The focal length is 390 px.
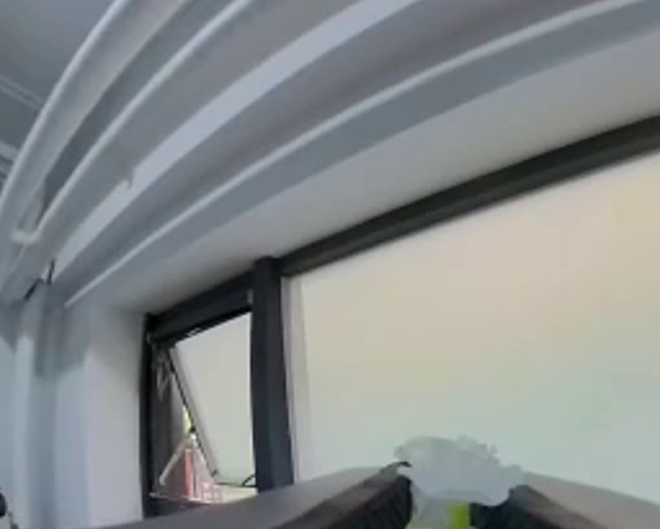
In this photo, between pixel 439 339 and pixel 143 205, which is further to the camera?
pixel 143 205

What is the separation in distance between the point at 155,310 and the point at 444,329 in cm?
142.5

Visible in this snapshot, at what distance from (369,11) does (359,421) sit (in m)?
1.045

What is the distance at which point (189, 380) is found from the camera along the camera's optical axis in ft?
5.965

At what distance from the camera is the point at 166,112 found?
3.299 ft

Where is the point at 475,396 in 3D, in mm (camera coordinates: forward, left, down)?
(877, -345, 328)

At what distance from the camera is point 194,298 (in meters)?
1.660

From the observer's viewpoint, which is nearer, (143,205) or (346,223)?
(346,223)

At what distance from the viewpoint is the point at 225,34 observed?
799 mm

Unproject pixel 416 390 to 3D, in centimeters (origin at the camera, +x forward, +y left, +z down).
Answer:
(99.3, -21.9, 34.0)

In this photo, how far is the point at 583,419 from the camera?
2.255 feet

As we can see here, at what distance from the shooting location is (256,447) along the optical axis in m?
1.197

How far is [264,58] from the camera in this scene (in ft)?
2.809

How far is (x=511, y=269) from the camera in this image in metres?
0.892

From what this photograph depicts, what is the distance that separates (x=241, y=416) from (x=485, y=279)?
113.6 centimetres

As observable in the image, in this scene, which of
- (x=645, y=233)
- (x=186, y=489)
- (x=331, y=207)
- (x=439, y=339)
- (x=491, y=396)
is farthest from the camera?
(x=186, y=489)

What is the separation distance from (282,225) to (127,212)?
0.676 metres

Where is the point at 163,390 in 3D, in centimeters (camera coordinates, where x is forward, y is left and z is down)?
(180.5, 79.2, 57.4)

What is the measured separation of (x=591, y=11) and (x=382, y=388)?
3.462 feet

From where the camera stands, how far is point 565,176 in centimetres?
82.9

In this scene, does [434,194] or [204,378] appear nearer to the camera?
[434,194]

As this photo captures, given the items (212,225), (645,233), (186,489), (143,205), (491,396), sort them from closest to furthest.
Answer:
(645,233)
(491,396)
(212,225)
(143,205)
(186,489)

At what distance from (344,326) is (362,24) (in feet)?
2.747
